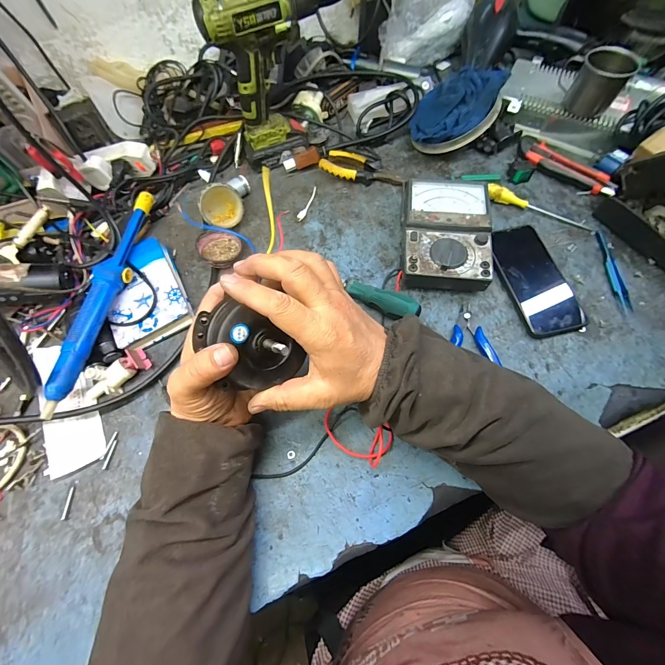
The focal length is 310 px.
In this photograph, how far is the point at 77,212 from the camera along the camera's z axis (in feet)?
1.534

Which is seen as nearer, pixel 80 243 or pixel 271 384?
pixel 271 384

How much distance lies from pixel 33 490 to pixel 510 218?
0.712m

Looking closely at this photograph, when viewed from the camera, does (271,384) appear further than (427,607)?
No

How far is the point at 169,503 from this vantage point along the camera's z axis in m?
0.249

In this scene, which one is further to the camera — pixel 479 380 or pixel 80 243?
pixel 80 243

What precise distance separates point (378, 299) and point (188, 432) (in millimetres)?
256

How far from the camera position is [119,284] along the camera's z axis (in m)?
0.404

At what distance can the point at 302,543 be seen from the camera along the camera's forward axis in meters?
0.318

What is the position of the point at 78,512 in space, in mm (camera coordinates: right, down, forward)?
(-276, 197, 340)

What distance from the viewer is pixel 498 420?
10.51 inches

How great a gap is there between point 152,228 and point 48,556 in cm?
43.5

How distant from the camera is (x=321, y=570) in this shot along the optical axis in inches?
12.08

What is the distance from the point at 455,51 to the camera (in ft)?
2.058

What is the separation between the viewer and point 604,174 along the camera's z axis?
0.468 meters

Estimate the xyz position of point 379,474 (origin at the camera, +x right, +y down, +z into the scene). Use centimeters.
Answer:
(5.1, 15.4, 33.9)

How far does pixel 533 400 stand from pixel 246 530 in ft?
0.958

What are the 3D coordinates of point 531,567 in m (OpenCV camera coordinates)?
(0.302, 0.358, 0.474)

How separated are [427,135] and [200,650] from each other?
671 millimetres

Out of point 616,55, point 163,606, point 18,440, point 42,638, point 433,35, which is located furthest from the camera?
point 433,35

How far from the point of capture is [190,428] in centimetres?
26.3

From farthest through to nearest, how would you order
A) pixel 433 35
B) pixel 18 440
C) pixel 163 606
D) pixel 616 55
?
pixel 433 35, pixel 616 55, pixel 18 440, pixel 163 606

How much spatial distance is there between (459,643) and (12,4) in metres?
0.918
